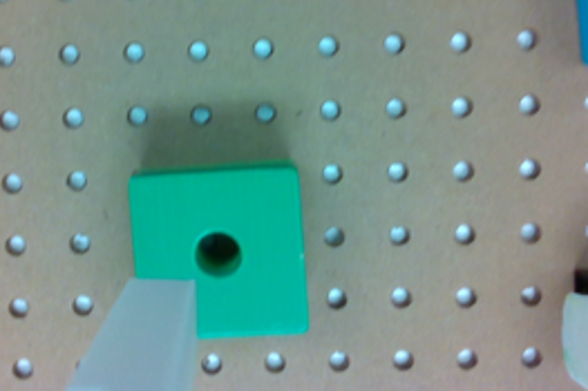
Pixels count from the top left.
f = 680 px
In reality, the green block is 6cm wide.
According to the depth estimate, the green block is 24cm from the camera.
